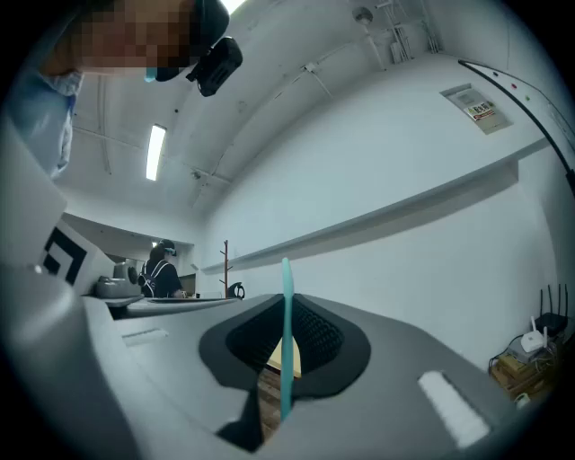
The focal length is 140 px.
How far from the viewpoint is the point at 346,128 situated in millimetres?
1023

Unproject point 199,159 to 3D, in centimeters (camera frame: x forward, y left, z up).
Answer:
(212.5, 168.3, 128.3)

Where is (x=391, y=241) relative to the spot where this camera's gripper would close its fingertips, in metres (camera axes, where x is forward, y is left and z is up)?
(0.667, -0.687, -0.037)

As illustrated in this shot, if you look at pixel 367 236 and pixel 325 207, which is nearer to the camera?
pixel 367 236

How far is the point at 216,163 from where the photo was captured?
2229 mm

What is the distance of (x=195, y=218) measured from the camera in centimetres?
352.2

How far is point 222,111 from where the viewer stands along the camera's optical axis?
1.49m

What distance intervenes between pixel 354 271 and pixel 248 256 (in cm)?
126.6

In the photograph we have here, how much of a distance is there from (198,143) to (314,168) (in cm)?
208.9

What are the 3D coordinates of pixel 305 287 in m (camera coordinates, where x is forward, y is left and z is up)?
(1.144, -0.146, -0.537)

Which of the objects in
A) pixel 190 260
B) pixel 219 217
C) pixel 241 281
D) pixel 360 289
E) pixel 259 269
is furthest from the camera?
pixel 190 260

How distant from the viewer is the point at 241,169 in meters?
2.42

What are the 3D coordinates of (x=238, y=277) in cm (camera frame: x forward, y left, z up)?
(193.7, 76.5, -75.7)

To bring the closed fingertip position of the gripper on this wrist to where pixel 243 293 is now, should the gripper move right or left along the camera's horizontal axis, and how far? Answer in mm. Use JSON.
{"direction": "left", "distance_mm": 449}

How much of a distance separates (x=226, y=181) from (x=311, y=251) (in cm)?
240.6

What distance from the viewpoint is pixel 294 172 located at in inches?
53.56

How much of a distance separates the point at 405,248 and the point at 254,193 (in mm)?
1774

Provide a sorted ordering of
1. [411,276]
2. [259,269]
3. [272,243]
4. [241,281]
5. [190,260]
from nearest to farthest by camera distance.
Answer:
[411,276] < [272,243] < [259,269] < [241,281] < [190,260]

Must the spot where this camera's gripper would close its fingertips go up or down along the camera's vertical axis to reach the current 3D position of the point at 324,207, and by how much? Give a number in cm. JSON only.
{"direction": "up", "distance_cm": 21.1}

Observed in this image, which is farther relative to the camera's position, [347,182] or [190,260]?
[190,260]

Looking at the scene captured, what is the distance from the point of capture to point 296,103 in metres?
1.43

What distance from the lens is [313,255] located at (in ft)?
3.83

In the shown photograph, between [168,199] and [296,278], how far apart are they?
4.11 m

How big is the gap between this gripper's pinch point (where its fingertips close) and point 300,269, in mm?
1170

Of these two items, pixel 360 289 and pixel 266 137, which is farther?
pixel 266 137

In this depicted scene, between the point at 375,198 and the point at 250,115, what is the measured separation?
202.3cm

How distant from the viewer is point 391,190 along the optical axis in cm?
70.2
